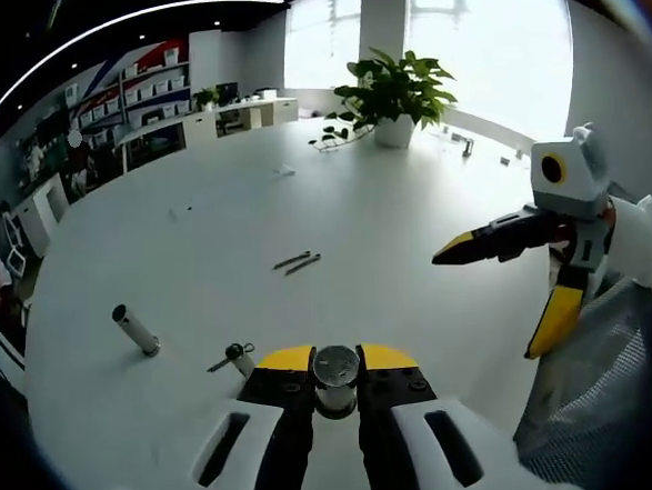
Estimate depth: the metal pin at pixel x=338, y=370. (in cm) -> Looks like 8.9 cm.
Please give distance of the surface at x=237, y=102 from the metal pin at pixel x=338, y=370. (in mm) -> The distance is about 3832 mm.
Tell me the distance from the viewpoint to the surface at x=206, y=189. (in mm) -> That's 475 mm.
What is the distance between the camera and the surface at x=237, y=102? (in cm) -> I'd estimate 291.7 cm.
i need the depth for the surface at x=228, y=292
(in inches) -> Looks like 10.1 in.
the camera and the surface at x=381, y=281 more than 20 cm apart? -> yep
